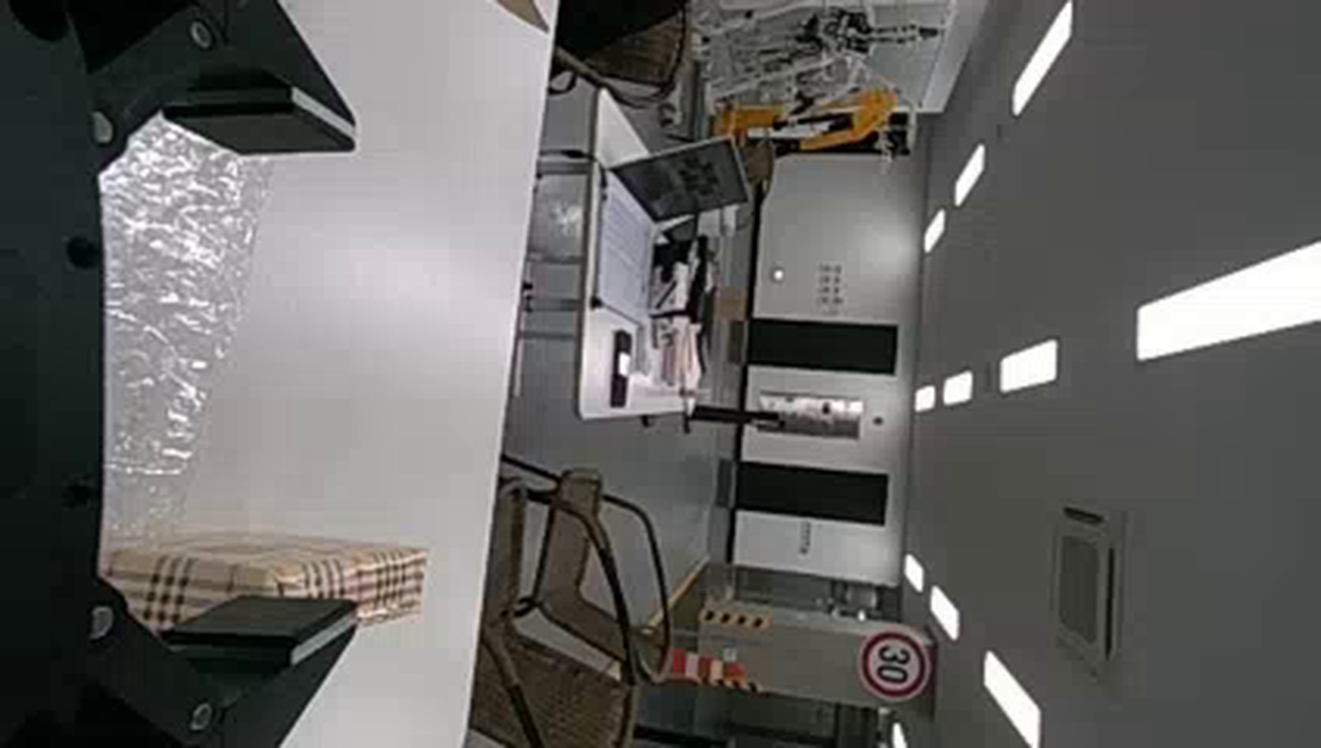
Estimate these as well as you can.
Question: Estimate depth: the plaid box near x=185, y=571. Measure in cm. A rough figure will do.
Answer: about 24 cm

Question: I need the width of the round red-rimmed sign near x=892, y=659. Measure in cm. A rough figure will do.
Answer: about 44 cm

